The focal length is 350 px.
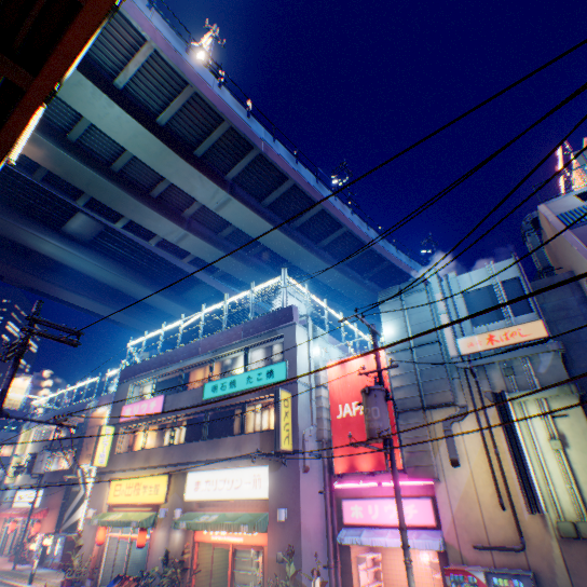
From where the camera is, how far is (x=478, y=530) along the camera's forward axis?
11.1 meters

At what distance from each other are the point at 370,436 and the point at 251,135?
20275 mm

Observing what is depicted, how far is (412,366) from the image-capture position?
14247mm

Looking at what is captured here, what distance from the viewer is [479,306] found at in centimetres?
1427

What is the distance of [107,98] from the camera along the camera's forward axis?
19.0 meters

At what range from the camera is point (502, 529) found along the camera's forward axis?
10793 millimetres

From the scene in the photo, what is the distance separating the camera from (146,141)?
21.2 meters

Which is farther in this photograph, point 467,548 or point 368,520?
point 368,520

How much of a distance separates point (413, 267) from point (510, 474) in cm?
2865

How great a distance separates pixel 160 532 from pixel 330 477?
31.6ft

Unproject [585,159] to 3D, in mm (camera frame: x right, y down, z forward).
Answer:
(14990, -6868, 18567)

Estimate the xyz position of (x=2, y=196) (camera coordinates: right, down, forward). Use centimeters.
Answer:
(-2379, -784, 2789)

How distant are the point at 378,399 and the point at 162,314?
127ft

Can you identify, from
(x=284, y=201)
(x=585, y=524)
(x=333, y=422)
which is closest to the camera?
(x=585, y=524)

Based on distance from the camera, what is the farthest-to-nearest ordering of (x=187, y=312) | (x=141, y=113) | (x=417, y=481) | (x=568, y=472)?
(x=187, y=312) > (x=141, y=113) > (x=417, y=481) > (x=568, y=472)

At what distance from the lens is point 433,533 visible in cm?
1198

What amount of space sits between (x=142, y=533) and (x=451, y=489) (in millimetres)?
15310

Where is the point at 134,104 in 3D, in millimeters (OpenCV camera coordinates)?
(-9349, -11037, 20458)

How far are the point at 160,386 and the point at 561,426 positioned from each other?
21258 mm

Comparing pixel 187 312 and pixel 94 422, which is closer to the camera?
pixel 94 422

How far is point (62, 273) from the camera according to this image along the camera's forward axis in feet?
121

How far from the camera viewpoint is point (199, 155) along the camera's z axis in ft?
77.3
